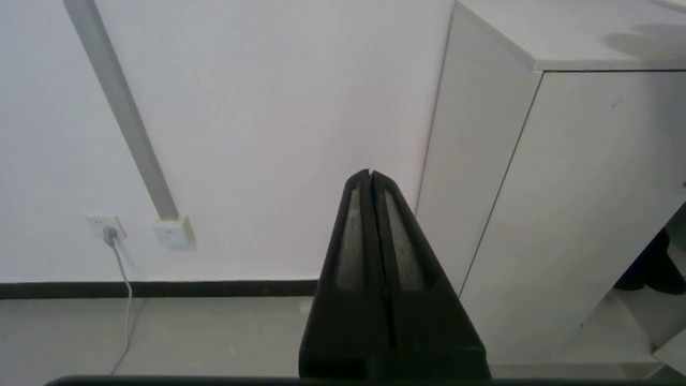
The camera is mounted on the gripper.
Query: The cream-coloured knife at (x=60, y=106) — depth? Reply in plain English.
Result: This photo doesn't show any cream-coloured knife.
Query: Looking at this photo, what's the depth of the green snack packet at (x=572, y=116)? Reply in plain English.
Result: I can't see the green snack packet here.
